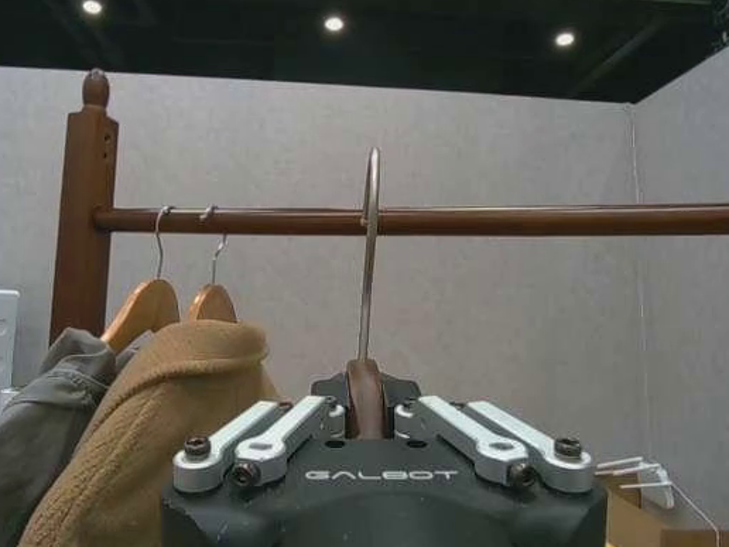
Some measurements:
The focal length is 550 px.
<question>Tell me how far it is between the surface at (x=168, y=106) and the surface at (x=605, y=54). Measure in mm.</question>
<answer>Roughly 4243 millimetres in a straight line.</answer>
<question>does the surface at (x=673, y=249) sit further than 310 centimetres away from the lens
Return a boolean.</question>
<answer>False</answer>
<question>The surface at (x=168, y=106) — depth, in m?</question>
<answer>About 2.047 metres from the camera.</answer>
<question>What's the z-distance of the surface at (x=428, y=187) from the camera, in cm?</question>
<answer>Around 213.9 centimetres.</answer>
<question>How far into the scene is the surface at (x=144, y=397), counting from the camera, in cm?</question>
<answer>Depth: 36.5 centimetres.</answer>
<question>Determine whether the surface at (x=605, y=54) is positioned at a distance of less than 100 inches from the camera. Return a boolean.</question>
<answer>False</answer>
